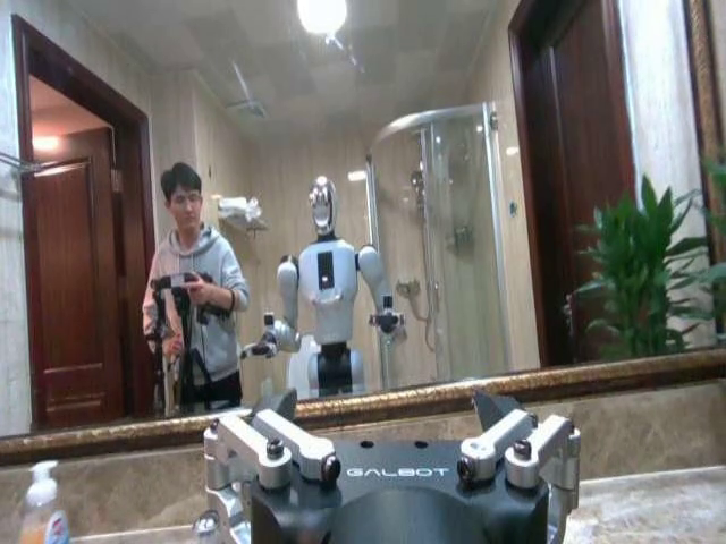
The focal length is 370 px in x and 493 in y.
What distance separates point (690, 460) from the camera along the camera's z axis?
51.6 cm

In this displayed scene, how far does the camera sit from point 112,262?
5.494 ft

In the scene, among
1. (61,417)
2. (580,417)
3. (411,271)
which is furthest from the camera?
(411,271)

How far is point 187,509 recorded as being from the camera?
1.860ft

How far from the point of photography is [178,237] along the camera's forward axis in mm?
1405

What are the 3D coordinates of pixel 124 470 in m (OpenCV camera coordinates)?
(-0.389, 0.234, 0.580)

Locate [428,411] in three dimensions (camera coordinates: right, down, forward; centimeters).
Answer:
(9.1, 15.2, 54.8)

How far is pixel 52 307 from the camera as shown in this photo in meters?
1.561

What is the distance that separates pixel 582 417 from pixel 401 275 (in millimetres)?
1806

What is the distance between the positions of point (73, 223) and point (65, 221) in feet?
0.095

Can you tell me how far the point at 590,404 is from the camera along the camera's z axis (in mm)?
527

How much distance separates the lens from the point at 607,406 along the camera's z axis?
1.723ft

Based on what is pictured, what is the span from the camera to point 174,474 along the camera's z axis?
57.4cm

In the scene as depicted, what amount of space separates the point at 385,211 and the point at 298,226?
567 millimetres

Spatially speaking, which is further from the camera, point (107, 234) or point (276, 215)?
point (276, 215)

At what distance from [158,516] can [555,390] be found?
0.625 meters

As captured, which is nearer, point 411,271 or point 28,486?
point 28,486
